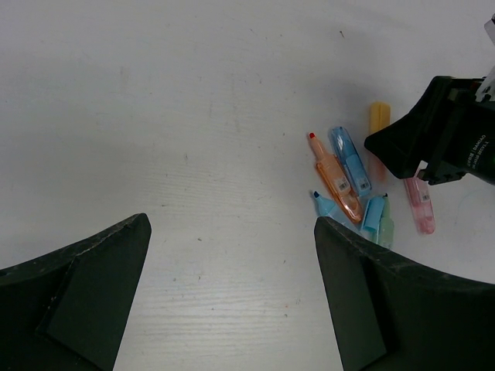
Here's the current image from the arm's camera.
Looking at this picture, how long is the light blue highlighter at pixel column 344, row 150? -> Measured along its longest side, the light blue highlighter at pixel column 344, row 150 is about 9 cm.
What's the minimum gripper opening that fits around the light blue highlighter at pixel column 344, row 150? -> The span of the light blue highlighter at pixel column 344, row 150 from edge to edge is 2 cm.
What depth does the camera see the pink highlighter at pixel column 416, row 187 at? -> In this image, the depth of the pink highlighter at pixel column 416, row 187 is roughly 38 cm.
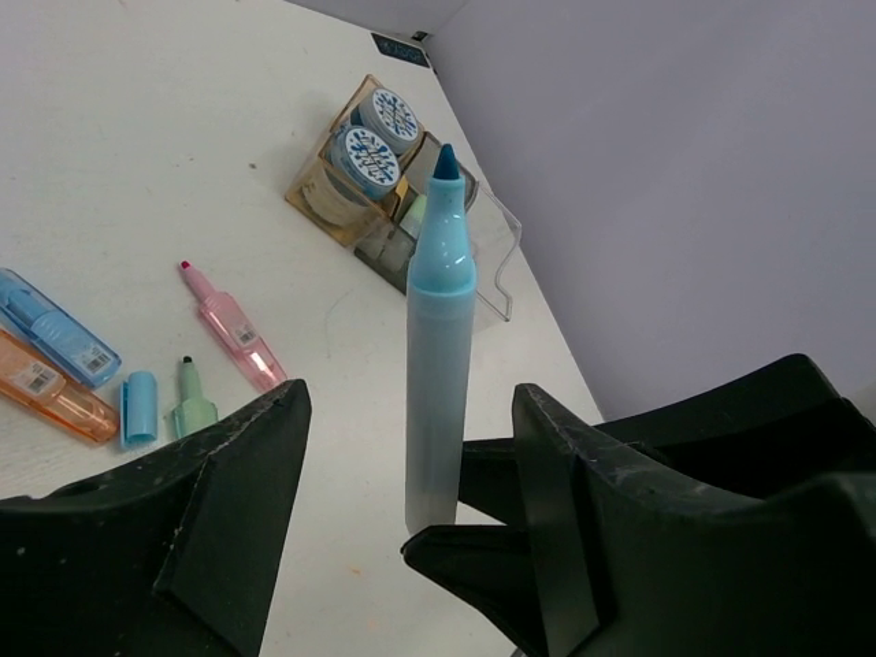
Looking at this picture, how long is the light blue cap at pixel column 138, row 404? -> Measured along its longest side, the light blue cap at pixel column 138, row 404 is about 4 cm.
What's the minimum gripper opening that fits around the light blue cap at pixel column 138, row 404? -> The span of the light blue cap at pixel column 138, row 404 from edge to edge is 2 cm.
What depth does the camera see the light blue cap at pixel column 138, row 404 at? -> In this image, the depth of the light blue cap at pixel column 138, row 404 is roughly 31 cm.
